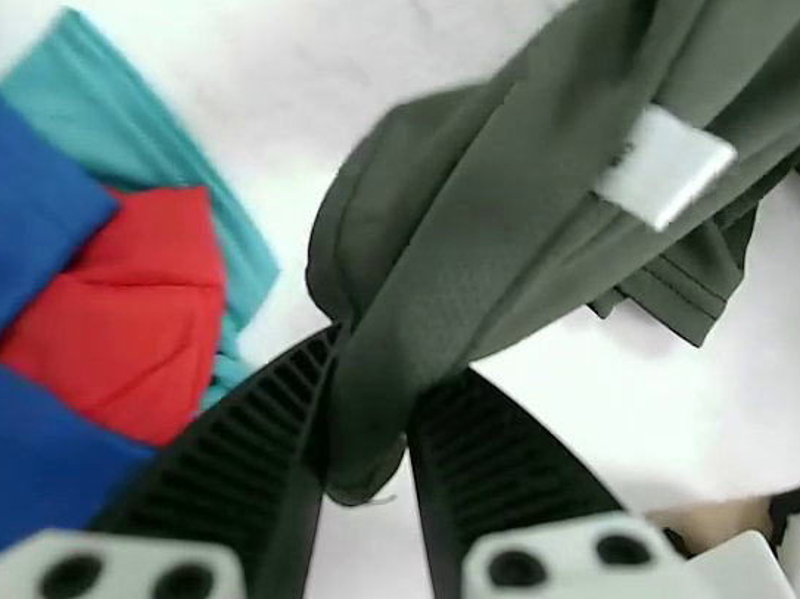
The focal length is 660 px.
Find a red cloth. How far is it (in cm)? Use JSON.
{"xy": [120, 337], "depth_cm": 22.0}
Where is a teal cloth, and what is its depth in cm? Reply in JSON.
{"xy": [74, 87], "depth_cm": 23.8}
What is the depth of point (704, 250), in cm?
21.8
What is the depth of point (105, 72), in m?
0.236
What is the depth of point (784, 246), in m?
0.233
